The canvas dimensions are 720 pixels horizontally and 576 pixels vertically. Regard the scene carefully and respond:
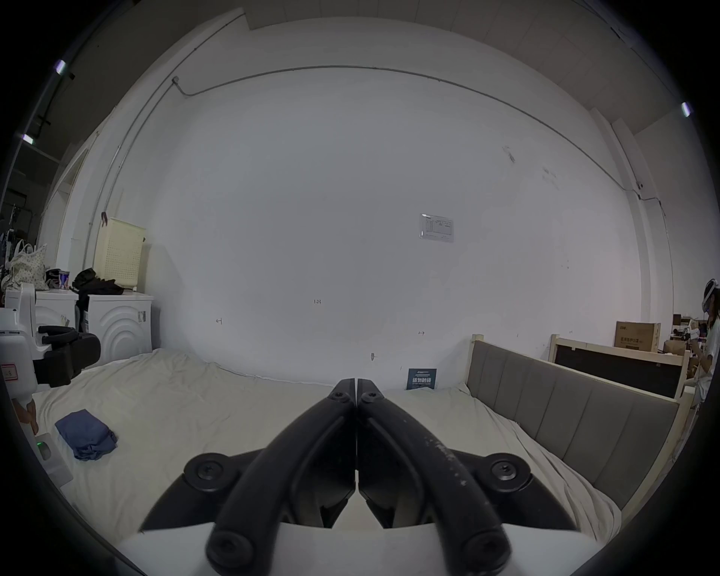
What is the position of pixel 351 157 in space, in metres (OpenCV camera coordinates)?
(-0.057, -0.855, 1.224)

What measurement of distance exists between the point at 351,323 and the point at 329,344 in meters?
0.17

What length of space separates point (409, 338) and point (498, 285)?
0.70 metres

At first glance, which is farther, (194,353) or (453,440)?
(194,353)

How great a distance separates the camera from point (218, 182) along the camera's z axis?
3.918ft

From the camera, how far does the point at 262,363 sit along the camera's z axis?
113.6 cm

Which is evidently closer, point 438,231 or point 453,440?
point 453,440

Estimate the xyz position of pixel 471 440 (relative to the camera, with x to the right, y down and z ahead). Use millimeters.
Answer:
(394, 538, 560)

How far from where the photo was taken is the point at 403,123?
1248 mm

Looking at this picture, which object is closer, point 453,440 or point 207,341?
point 453,440

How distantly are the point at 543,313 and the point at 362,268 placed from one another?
55.08 inches

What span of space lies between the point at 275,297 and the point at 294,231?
40.0 centimetres

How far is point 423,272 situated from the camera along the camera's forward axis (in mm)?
1200

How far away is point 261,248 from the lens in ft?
3.88

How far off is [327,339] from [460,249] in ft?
3.14

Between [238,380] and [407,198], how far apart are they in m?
1.42

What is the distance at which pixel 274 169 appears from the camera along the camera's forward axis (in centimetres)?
120.7

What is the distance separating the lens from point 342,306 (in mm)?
1176

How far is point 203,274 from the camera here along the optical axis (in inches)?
45.72

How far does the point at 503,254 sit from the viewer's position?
1.22 meters

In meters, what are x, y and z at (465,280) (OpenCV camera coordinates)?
(0.642, -0.051, 1.205)
